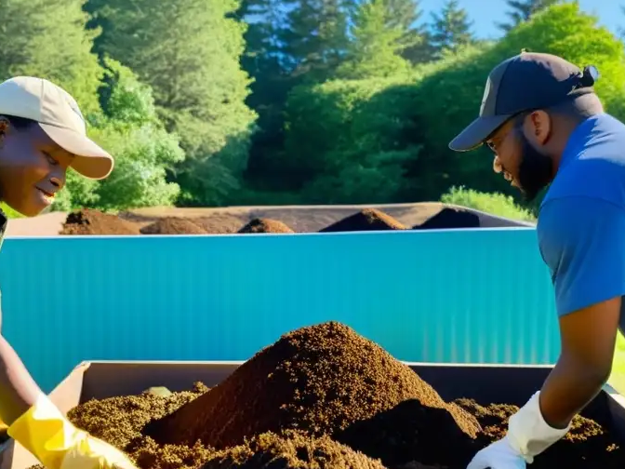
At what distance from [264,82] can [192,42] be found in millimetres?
8708

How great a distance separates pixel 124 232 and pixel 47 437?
251 inches

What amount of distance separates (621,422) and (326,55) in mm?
32006

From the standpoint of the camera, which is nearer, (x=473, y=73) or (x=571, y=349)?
(x=571, y=349)

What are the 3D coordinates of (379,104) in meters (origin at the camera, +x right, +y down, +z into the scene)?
(2.48, -4.76, 25.27)

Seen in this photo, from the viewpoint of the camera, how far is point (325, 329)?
2.46 metres

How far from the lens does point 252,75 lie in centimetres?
3290

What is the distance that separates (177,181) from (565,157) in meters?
23.6

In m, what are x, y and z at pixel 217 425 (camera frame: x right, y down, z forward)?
(-0.31, 0.62, 2.24)

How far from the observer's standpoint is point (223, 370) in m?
2.91

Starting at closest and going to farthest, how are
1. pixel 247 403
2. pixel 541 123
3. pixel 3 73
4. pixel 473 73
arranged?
1. pixel 541 123
2. pixel 247 403
3. pixel 3 73
4. pixel 473 73

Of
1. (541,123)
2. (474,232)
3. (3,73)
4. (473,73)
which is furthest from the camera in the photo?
(473,73)

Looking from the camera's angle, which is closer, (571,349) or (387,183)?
(571,349)

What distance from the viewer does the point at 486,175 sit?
904 inches

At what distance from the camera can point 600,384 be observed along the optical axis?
162cm

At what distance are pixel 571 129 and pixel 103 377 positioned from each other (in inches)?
81.0

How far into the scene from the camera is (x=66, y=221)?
7747mm

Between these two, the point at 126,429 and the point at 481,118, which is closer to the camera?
the point at 481,118

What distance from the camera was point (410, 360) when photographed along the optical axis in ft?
14.7

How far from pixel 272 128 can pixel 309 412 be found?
29276 mm

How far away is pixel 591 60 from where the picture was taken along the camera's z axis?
20.4 m

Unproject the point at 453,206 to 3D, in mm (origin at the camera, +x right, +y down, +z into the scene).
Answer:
(1836, -369, 8925)

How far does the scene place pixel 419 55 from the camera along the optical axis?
38.1 meters
